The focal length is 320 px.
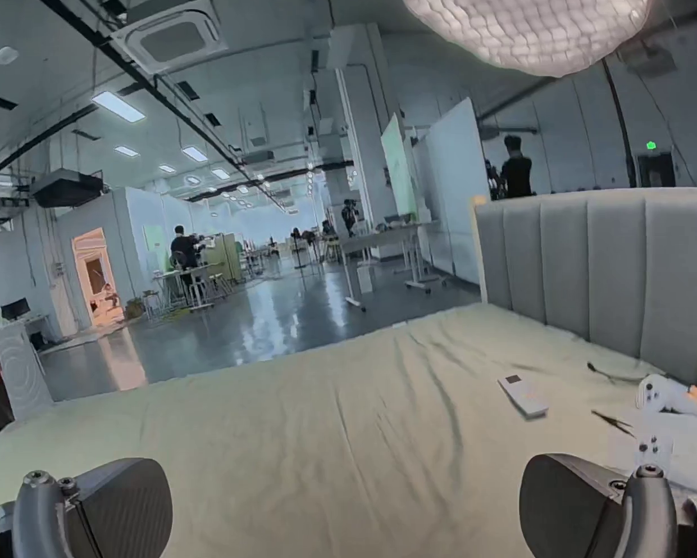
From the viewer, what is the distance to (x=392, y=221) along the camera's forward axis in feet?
11.718

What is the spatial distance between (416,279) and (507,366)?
310.5cm

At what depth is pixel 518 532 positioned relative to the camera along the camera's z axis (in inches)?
9.99

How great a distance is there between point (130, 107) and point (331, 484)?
5337mm

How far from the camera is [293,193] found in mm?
7009

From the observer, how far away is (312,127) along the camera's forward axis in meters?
7.106

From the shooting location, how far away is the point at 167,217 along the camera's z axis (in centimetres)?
673.7

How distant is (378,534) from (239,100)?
8.117 meters

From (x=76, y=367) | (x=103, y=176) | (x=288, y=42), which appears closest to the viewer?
(x=76, y=367)

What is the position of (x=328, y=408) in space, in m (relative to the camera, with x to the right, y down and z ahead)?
(-0.043, 0.272, 0.632)

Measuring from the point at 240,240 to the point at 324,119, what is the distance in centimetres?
335.1

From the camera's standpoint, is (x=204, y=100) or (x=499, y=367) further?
(x=204, y=100)

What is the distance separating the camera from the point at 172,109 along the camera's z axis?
176.55 inches

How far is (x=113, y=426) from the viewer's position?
659mm

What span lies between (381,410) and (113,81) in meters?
5.843

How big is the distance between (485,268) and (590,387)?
24.70 inches

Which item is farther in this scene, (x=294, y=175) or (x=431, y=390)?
(x=294, y=175)

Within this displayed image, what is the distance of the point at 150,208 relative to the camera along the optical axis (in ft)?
21.386

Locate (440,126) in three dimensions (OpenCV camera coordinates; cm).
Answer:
(95.8, -161.3, 304.5)

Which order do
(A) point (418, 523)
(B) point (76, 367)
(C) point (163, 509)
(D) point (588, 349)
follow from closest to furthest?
1. (C) point (163, 509)
2. (A) point (418, 523)
3. (D) point (588, 349)
4. (B) point (76, 367)

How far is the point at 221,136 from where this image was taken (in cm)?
688.9

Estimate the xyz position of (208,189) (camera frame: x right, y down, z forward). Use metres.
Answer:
(-3.311, -2.193, 6.990)

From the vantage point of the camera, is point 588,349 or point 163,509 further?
point 588,349
